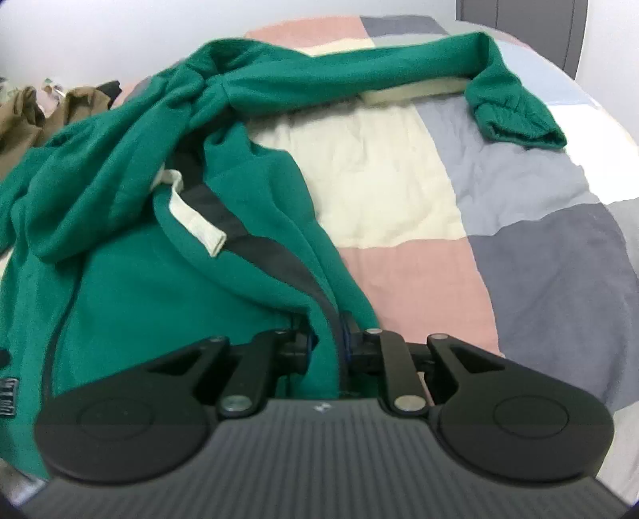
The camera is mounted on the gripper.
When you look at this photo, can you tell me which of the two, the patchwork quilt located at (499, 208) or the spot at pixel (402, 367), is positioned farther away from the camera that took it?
The patchwork quilt located at (499, 208)
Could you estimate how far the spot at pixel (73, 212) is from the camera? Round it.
20 centimeters
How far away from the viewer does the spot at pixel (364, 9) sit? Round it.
117 centimeters
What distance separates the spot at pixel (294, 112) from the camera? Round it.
32 centimeters
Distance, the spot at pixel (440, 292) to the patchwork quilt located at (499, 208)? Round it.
9 centimeters
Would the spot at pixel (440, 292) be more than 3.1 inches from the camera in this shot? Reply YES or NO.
YES
